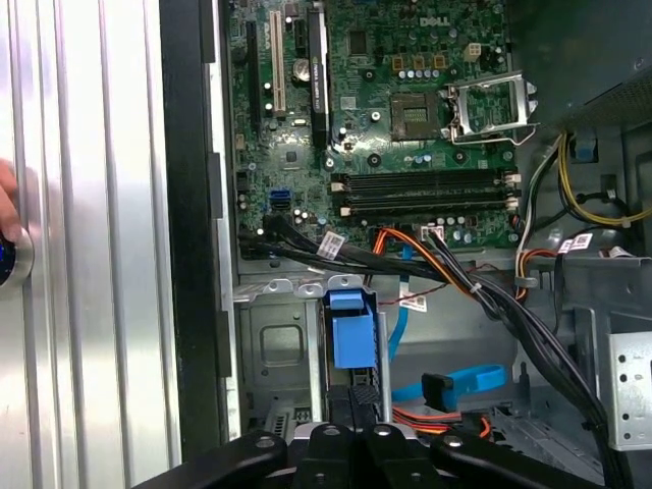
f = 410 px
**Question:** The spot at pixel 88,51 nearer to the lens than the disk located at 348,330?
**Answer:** No

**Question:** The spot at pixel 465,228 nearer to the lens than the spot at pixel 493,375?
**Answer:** No

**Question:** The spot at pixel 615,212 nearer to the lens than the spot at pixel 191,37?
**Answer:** No

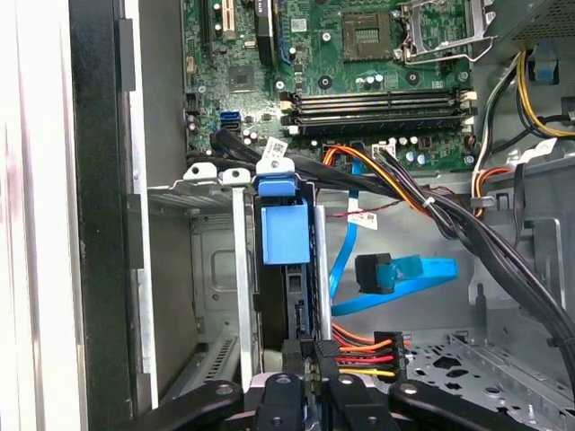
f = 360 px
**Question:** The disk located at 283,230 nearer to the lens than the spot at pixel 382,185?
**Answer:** Yes

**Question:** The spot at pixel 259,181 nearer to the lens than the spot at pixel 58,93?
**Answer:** Yes

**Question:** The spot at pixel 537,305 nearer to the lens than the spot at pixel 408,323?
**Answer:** Yes

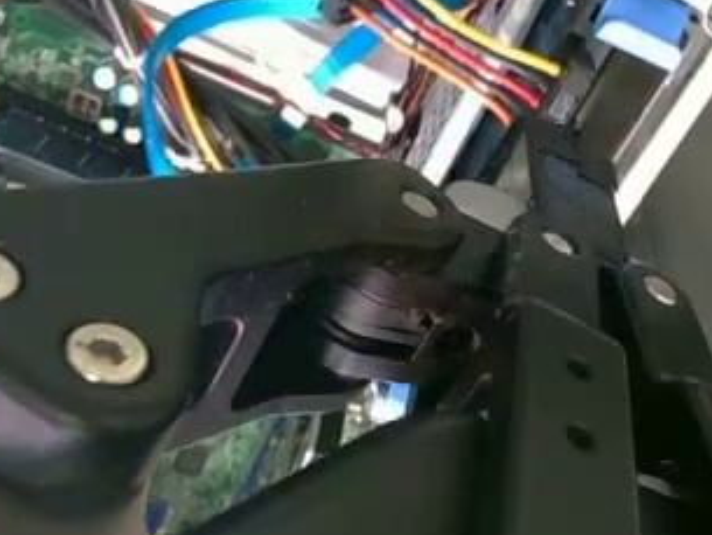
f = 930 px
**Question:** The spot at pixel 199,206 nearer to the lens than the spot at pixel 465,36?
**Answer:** Yes

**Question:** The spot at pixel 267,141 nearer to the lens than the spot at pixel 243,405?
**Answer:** No

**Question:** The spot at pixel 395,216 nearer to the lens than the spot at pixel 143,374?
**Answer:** No

